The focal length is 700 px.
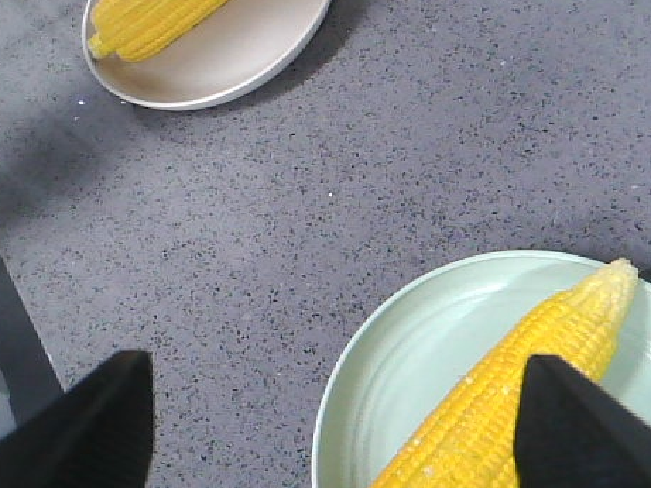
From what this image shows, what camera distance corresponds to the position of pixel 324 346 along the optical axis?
1.226 feet

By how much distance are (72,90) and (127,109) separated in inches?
2.25

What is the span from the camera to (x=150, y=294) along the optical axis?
1.389 feet

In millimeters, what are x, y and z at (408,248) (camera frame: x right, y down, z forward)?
(46, 3, 383)

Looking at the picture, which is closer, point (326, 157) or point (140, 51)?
point (326, 157)

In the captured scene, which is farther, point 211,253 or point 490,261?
point 211,253

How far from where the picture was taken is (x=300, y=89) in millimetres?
453

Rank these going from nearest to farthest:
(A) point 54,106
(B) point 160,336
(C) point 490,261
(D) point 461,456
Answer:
(D) point 461,456 → (C) point 490,261 → (B) point 160,336 → (A) point 54,106

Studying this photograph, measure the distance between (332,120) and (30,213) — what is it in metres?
0.217

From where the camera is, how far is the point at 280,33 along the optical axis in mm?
469

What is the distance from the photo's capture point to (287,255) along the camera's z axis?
1.328ft

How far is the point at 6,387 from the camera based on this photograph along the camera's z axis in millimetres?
541

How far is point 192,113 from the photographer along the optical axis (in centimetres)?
47.4

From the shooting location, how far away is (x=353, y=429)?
13.28 inches

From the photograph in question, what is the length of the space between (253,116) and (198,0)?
9.6cm

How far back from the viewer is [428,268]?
0.375m

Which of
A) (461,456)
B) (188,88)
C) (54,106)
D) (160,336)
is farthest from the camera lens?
(54,106)

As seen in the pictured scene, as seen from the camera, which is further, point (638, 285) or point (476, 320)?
point (476, 320)

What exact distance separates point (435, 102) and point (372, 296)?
0.419 feet

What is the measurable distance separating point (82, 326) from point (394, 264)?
194mm

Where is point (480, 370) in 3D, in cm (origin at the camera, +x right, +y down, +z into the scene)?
(6.7, 5.5, 30.2)

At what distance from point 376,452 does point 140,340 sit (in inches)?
6.24

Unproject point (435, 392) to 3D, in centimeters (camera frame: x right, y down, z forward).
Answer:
(5.3, 7.2, 33.8)
